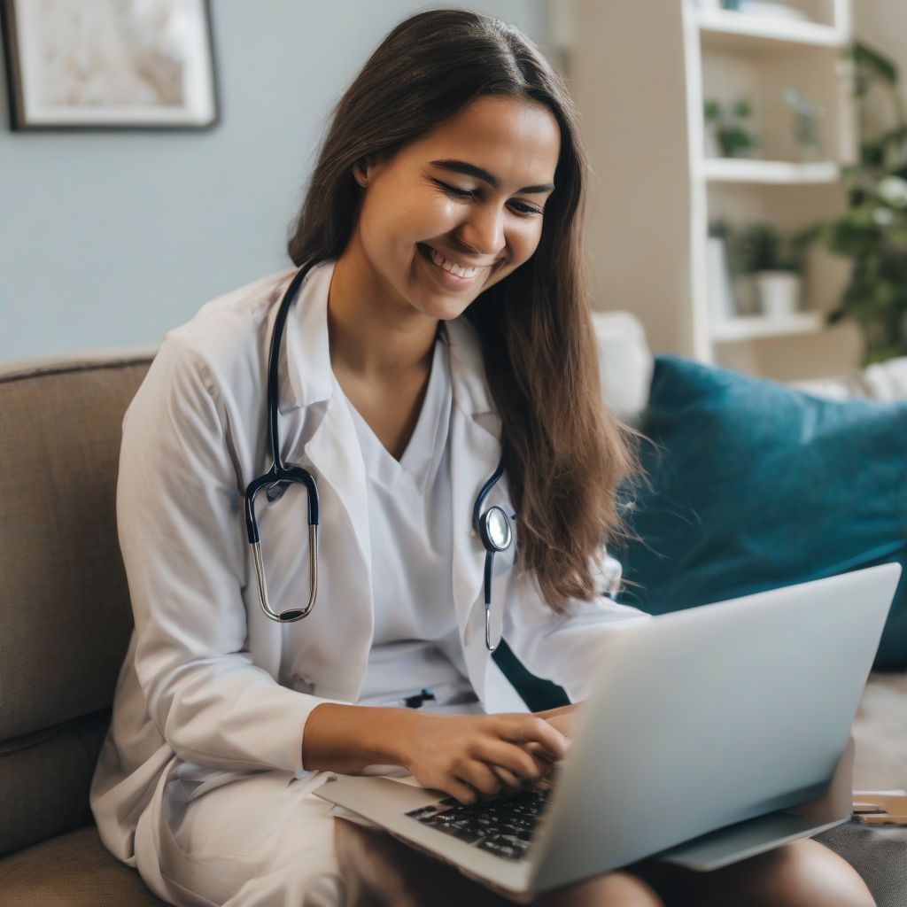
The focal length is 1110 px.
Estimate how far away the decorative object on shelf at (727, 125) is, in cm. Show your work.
Edge pixels: (734, 100), (734, 158)
Real size ≈ 15.8 cm
Size in the image = 158 − 100 = 58 px
Depth = focal length × real size / size in the image = 1110 × 15.8 / 58 = 302.4 cm
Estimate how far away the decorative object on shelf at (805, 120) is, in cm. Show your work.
Edge pixels: (792, 88), (808, 161)
Real size ≈ 20.9 cm
Size in the image = √((808 − 792)² + (161 − 88)²) = 75 px
Depth = focal length × real size / size in the image = 1110 × 20.9 / 75 = 309.3 cm
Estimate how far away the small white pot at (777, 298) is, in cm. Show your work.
Edge pixels: (777, 270), (777, 318)
Real size ≈ 13.3 cm
Size in the image = 318 − 270 = 48 px
Depth = focal length × real size / size in the image = 1110 × 13.3 / 48 = 307.6 cm
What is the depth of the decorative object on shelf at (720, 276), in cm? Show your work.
Edge pixels: (715, 220), (723, 320)
Real size ≈ 27.0 cm
Size in the image = √((723 − 715)² + (320 − 220)²) = 100 px
Depth = focal length × real size / size in the image = 1110 × 27.0 / 100 = 299.7 cm
